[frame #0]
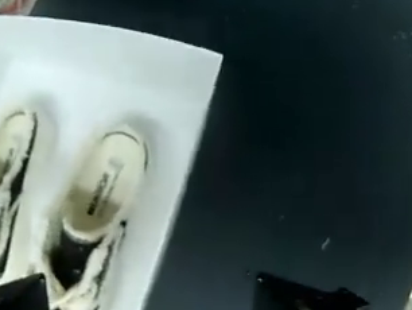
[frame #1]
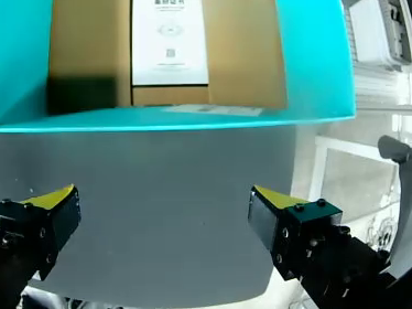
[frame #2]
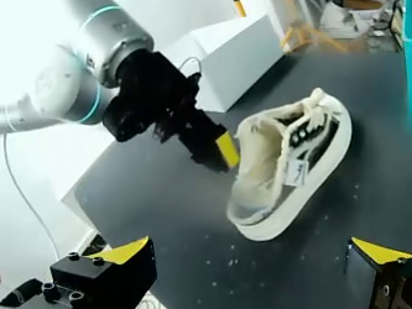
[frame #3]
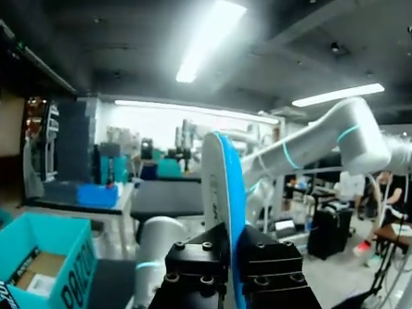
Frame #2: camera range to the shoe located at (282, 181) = 302 mm
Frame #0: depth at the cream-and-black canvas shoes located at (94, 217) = 290 mm
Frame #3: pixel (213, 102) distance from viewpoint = 5200 mm
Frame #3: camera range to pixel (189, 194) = 1785 mm
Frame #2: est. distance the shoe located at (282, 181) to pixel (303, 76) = 373 mm
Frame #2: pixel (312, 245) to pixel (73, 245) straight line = 1848 mm
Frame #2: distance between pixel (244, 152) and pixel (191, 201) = 153 mm
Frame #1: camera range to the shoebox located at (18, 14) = 177 mm
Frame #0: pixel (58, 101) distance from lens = 322 mm
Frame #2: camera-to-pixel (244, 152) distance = 348 mm
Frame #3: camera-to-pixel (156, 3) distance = 1993 mm
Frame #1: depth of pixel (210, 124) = 196 mm
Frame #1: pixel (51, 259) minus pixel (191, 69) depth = -256 mm
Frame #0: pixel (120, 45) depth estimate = 218 mm
